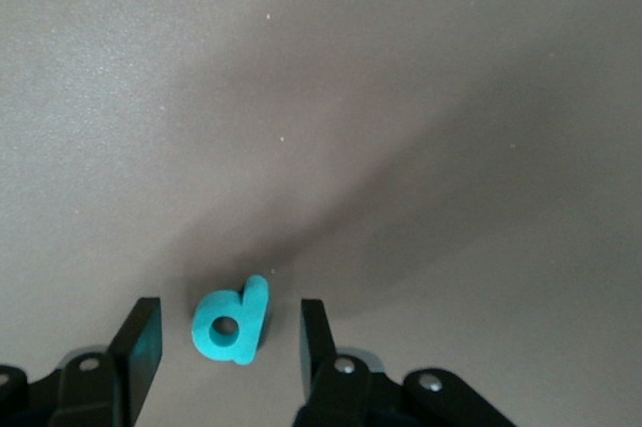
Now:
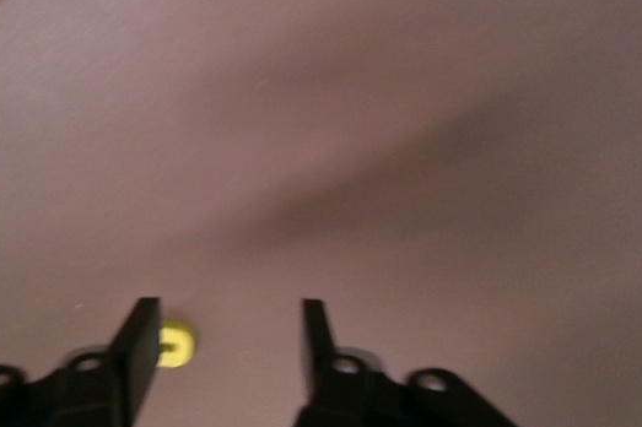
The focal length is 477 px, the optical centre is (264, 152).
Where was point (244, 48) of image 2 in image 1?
[246, 98]
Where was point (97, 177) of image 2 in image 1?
[95, 299]
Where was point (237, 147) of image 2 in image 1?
[264, 227]
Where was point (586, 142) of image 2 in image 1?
out of view
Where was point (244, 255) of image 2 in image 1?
hidden
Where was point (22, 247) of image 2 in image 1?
hidden
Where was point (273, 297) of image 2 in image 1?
hidden
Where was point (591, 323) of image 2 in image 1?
out of view
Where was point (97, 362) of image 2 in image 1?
on the gripper
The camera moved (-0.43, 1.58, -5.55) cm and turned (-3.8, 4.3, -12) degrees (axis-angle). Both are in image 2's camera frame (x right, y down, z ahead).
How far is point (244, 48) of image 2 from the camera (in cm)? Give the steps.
Same point in image 1: (246, 98)
Lens distortion: small
Without the rotation = (246, 98) rotated by (3.8, -4.3, 12) degrees = (225, 59)
Disparity in x = 225 - 244 = -19 px
Pixels from centre = 225 - 264 = -39 px
Depth = (focal length * move right - pixels from centre * move ahead) / disparity = (477 * (-0.43) - (-39) * (-5.55)) / (-19) = (-205.11 - 216.45) / (-19) = -421.56 / (-19) = 22.2 cm
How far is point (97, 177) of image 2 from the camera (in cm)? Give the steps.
Same point in image 1: (95, 299)
Lens distortion: small
Without the rotation = (95, 299) rotated by (3.8, -4.3, 12) degrees = (32, 227)
Disparity in x = 32 - 97 = -65 px
Pixels from centre = 32 - 264 = -232 px
Depth = (focal length * move right - pixels from centre * move ahead) / disparity = (477 * (-0.43) - (-232) * (-5.55)) / (-65) = (-205.11 - 1287.6) / (-65) = -1492.71 / (-65) = 23.0 cm
